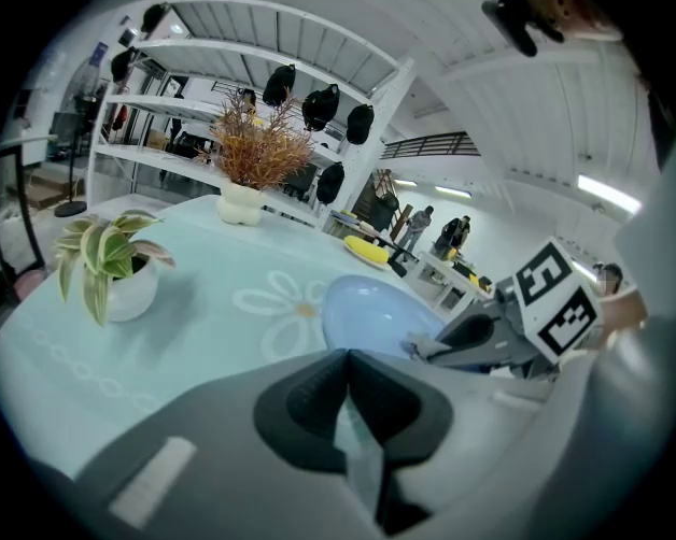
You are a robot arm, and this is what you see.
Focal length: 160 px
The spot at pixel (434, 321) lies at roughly 27.0cm from the camera.
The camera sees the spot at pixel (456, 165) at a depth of 284.0cm.
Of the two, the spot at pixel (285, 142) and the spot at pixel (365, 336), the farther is the spot at pixel (285, 142).
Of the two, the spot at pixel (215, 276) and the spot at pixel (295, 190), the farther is the spot at pixel (295, 190).
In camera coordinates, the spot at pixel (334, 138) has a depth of 379.2cm.
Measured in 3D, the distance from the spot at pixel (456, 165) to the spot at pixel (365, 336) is 456.9cm.
